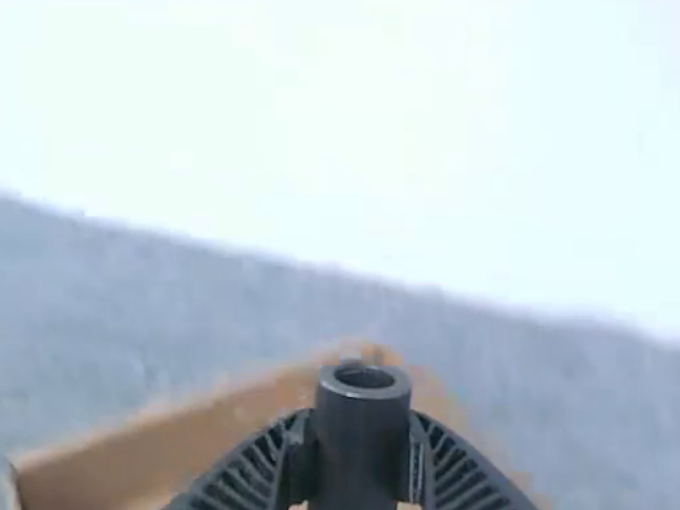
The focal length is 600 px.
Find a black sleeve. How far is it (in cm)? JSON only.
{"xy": [355, 462], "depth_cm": 11.2}
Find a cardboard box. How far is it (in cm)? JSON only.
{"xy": [117, 481], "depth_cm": 21.6}
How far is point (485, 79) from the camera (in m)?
0.306
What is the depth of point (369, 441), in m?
0.111
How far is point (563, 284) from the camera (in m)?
0.368
